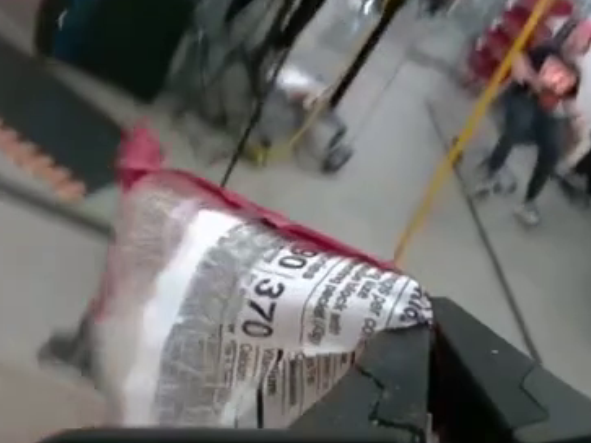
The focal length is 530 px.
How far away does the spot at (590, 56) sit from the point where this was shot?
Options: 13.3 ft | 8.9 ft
13.3 ft
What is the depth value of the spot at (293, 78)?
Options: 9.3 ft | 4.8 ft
9.3 ft
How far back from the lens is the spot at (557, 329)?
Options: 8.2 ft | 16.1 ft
8.2 ft
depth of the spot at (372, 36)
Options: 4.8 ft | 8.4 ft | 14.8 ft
8.4 ft
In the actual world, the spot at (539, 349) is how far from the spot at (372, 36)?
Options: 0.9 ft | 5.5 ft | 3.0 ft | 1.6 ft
5.5 ft
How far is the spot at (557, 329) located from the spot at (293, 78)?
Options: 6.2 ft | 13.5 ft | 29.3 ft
6.2 ft
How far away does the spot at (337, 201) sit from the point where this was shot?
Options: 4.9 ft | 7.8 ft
7.8 ft
